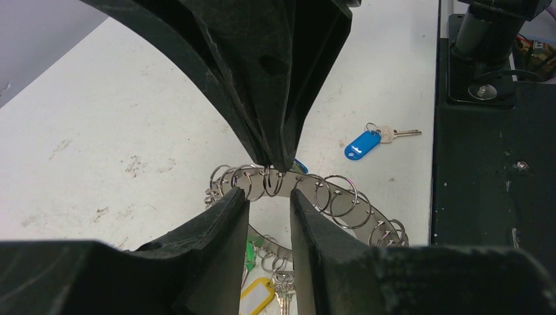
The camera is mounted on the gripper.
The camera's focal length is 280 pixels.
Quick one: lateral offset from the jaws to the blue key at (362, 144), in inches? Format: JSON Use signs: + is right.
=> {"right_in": 4.0}
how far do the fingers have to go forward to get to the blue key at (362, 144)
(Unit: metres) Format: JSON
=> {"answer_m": 0.140}
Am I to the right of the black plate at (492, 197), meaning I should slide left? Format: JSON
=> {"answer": false}
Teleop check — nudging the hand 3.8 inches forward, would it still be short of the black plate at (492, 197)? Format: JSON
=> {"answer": false}
